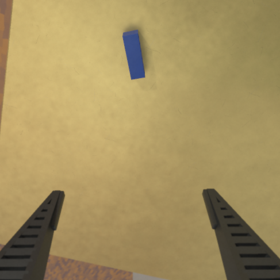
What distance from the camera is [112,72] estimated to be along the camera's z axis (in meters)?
0.349

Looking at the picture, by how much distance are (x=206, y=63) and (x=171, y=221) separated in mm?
392

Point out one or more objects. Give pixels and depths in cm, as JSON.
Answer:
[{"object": "block", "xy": [134, 54], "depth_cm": 31.5}]

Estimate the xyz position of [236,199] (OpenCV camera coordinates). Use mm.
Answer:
(208, 129, 536)

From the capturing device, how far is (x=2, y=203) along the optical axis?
0.543m

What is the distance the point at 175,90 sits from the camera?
0.369 m

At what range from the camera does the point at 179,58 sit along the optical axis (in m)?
0.338

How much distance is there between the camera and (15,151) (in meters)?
0.442

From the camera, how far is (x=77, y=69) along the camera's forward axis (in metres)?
0.345

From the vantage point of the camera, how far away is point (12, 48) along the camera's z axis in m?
0.325

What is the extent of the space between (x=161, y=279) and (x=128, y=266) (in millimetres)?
1190

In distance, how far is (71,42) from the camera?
0.322 meters

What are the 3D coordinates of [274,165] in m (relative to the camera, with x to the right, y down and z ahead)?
(0.252, 0.048, 0.470)

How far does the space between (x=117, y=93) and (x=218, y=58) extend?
15.2 centimetres
